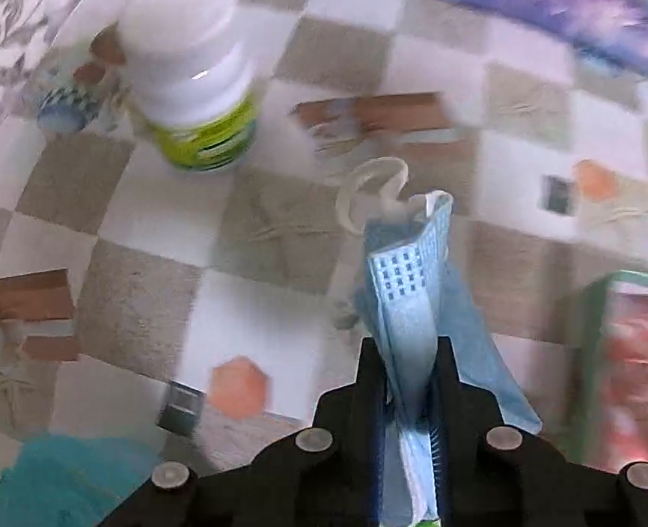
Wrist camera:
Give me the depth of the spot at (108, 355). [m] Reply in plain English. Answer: I'd say 0.216 m.
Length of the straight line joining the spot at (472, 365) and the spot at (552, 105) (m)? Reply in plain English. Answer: Straight line: 0.230 m.
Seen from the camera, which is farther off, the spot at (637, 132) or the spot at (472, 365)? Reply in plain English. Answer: The spot at (637, 132) is further away.
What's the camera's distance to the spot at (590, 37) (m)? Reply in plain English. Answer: Around 0.281 m.
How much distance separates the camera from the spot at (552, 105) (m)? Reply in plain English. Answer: About 0.270 m.
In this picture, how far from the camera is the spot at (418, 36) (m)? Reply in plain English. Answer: Roughly 0.282 m.
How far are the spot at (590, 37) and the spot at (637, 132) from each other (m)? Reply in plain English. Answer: That's roughly 0.086 m.
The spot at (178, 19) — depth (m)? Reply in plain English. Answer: The depth is 0.153 m.
